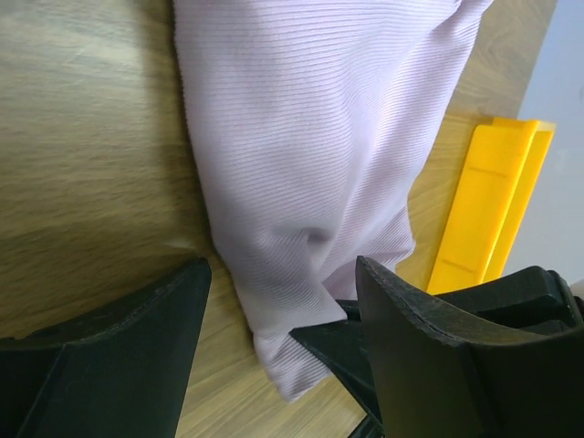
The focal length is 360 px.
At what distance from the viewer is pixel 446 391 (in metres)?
0.06

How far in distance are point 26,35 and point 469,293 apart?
19.0 cm

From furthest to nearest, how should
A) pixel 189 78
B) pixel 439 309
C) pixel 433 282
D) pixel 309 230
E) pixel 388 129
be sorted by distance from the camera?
1. pixel 433 282
2. pixel 388 129
3. pixel 309 230
4. pixel 189 78
5. pixel 439 309

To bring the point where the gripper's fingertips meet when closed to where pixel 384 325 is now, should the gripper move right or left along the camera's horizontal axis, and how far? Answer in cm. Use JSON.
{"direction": "right", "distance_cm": 3.1}

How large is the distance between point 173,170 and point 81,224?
1.37 inches

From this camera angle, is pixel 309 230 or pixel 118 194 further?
pixel 309 230

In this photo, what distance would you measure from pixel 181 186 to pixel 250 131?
0.04 m

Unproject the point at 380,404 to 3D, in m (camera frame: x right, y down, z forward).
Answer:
(0.027, 0.056, 0.109)

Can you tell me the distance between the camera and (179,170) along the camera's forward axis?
12.9 centimetres

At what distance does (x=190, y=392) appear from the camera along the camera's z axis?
0.572 feet

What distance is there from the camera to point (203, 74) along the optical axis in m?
0.11

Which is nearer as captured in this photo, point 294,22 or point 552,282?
point 294,22

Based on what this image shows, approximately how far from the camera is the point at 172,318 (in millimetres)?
107

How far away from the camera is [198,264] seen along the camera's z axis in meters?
0.14

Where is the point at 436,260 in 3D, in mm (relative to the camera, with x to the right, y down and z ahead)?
(189, 48, 473)

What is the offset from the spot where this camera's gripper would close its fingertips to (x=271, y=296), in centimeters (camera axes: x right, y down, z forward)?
(-0.4, 1.5, 0.7)

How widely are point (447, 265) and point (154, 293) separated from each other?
0.43 meters

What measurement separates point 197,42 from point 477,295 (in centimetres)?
15.8

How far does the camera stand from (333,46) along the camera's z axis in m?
0.12

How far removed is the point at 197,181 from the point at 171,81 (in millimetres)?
37

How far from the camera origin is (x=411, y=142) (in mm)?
200

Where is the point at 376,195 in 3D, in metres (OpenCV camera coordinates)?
(0.047, -0.016, 0.206)

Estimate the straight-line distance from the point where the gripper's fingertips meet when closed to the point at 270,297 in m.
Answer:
0.02

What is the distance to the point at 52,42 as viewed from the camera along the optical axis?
0.289 feet

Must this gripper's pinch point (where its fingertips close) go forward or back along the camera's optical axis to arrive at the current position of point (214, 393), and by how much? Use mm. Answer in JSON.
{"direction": "forward", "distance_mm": 41}

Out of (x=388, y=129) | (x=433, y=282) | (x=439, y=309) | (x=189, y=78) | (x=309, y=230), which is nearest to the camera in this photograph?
(x=439, y=309)

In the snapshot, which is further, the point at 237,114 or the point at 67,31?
the point at 237,114
